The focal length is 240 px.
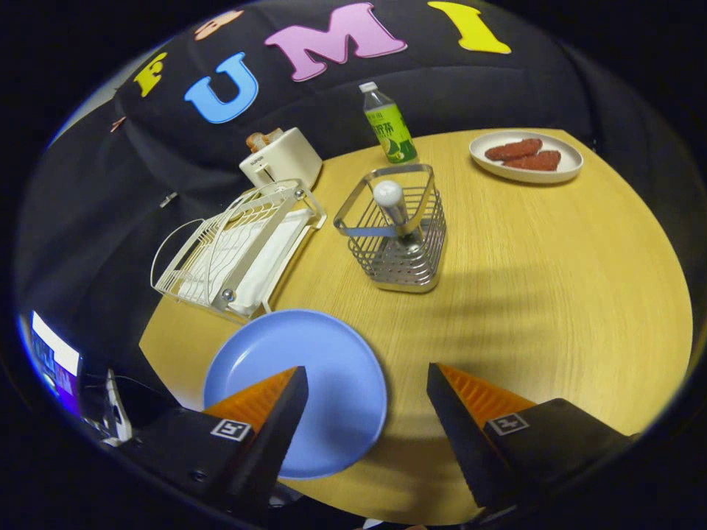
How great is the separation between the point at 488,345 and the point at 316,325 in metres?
0.163

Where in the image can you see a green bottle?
(389, 125)

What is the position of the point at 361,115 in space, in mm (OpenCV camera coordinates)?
(13, -498, 569)

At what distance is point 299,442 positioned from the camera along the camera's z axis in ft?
0.502

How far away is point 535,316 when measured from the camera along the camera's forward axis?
0.152 metres

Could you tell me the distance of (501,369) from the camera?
0.137m

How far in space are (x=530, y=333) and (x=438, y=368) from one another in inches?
3.62

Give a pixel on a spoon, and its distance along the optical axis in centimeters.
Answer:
[393, 206], 17.3 centimeters

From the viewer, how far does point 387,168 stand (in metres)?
0.228

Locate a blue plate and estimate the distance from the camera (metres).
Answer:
(335, 394), 0.179 metres

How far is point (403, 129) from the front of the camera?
1.186 ft

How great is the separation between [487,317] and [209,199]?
1.196 m

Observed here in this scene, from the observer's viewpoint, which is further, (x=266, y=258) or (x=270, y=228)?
(x=266, y=258)

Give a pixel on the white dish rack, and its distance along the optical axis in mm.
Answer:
(236,246), 497 mm

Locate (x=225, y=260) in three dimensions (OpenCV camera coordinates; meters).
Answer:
(-0.283, -0.015, 0.482)

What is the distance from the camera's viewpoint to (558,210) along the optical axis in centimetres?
20.9

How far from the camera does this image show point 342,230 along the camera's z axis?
19.0 centimetres

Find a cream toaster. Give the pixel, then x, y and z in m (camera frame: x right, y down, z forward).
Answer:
(281,158), at (-0.152, -0.255, 0.443)

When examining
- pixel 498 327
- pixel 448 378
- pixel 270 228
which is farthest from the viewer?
pixel 270 228

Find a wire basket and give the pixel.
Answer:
(395,254)

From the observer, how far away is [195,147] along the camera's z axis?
70.5 centimetres

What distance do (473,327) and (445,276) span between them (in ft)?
0.228

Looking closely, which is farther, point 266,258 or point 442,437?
point 266,258
